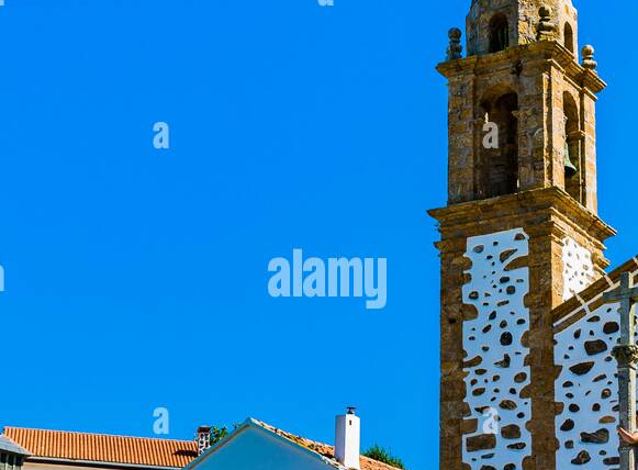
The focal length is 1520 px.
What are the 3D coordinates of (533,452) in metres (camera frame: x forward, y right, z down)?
(21.60, 3.06, 3.11)

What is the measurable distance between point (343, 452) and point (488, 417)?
7957 millimetres

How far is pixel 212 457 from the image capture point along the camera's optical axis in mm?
30884

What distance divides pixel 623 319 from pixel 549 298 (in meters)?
5.23

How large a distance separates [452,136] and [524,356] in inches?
147

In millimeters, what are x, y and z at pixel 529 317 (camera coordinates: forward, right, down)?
(22326, 3096, 1217)

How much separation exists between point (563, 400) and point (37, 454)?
28026 mm

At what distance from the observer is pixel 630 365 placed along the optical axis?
1675 cm

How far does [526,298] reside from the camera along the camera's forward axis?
73.7 ft

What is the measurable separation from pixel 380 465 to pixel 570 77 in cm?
1075

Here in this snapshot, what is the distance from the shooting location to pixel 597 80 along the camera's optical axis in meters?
24.4

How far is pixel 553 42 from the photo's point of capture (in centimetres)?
2332

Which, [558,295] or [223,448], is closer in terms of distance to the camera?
[558,295]

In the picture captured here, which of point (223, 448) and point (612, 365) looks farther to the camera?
point (223, 448)

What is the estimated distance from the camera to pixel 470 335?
74.8ft

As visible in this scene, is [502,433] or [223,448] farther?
[223,448]

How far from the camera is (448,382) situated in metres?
22.7

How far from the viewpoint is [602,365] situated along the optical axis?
70.4 feet

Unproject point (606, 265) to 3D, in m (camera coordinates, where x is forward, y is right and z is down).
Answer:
(24.13, 4.56, 0.48)

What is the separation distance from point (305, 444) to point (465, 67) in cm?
946

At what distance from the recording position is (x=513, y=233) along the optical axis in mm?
22827
